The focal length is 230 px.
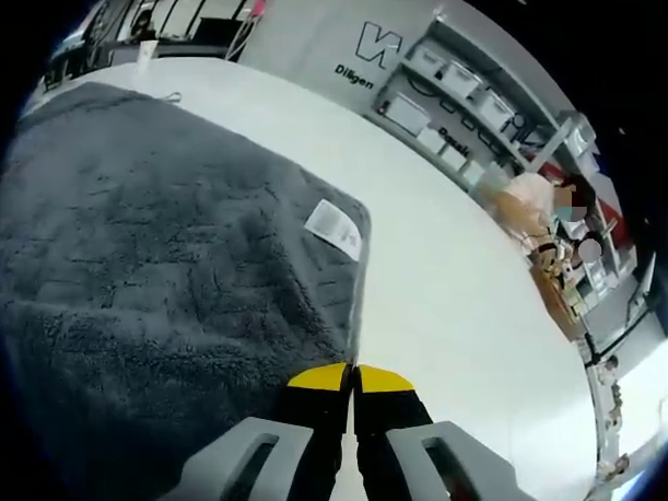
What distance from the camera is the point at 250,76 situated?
1.884 ft

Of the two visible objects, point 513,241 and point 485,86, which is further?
point 485,86

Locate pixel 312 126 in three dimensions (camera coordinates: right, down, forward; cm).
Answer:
(-4.3, -23.3, 39.0)

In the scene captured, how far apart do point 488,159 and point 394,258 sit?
2707 mm

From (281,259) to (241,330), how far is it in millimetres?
52

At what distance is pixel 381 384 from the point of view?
0.085 m

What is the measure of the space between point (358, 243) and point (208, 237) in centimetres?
11.9

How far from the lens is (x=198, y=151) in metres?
0.174

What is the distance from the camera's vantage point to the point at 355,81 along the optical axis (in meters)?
1.985

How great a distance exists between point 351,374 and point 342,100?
2655 millimetres

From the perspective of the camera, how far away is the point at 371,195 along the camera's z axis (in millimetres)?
290

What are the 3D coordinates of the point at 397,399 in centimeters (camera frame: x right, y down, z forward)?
(2.4, 5.7, 7.4)

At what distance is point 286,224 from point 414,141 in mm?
2028

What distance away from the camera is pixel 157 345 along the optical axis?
0.075 m

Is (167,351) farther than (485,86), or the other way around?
(485,86)

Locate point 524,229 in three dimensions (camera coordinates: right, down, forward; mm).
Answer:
(883, -111, 811)

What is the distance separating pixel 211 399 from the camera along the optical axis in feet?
0.244

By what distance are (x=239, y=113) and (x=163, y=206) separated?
25.3 cm

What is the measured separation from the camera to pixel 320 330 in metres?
0.122

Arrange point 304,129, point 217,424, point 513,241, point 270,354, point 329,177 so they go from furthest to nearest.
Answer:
point 513,241 → point 304,129 → point 329,177 → point 270,354 → point 217,424

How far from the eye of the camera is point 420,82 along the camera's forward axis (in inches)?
71.38

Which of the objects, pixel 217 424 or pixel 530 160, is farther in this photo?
pixel 530 160

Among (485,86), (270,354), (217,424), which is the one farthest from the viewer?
(485,86)
